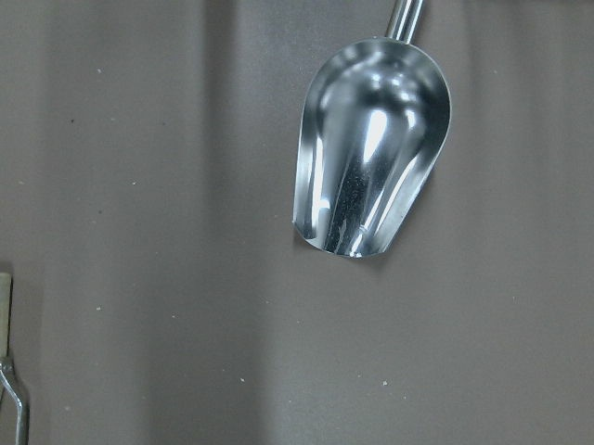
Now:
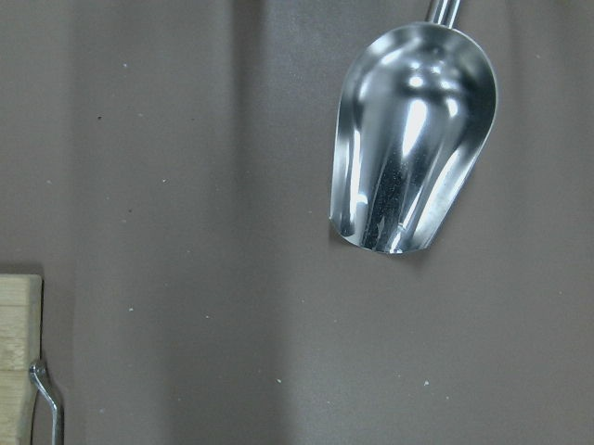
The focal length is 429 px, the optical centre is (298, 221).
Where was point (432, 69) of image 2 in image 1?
[393, 81]
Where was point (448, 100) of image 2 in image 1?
[407, 111]
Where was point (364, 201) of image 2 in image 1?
[326, 206]
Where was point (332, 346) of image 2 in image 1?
[295, 346]
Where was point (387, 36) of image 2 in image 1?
[349, 49]
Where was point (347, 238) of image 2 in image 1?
[310, 242]
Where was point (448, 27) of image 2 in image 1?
[406, 43]
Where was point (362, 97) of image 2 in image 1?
[325, 107]
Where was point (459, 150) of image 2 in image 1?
[417, 159]
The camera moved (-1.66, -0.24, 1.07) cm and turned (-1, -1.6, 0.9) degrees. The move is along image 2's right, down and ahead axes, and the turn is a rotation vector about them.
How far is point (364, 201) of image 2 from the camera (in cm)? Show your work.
In image 1: (326, 206)
Lens distortion: small
Without the rotation = (326, 206) rotated by (1, 1.6, -0.9) degrees = (338, 198)
Shift in x = 338 - 364 = -26 px
Pixels from centre = 338 - 298 = 40 px
Depth = (focal length * move right - pixels from centre * move ahead) / shift = (429 * (-1.66) - 40 * 1.07) / (-26) = (-712.14 - 42.8) / (-26) = -754.94 / (-26) = 29.0 cm
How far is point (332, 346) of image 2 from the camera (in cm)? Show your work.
In image 1: (295, 346)
Lens distortion: small
Without the rotation = (295, 346) rotated by (1, 1.6, -0.9) degrees = (309, 338)
Shift in x = 309 - 332 = -23 px
Pixels from centre = 309 - 298 = 11 px
Depth = (focal length * move right - pixels from centre * move ahead) / shift = (429 * (-1.66) - 11 * 1.07) / (-23) = (-712.14 - 11.77) / (-23) = -723.91 / (-23) = 31.5 cm
